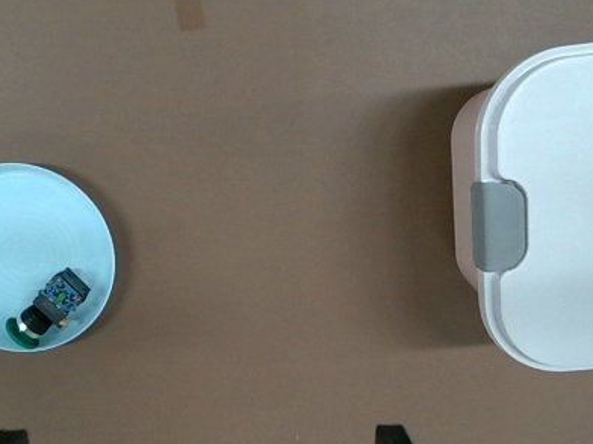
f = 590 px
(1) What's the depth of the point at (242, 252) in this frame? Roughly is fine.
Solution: 22 inches
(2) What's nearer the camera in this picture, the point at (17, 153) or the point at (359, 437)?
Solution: The point at (17, 153)
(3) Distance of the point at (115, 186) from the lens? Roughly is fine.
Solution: 22 inches
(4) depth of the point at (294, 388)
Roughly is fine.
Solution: 24 inches
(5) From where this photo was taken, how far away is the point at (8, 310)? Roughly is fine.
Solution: 22 inches
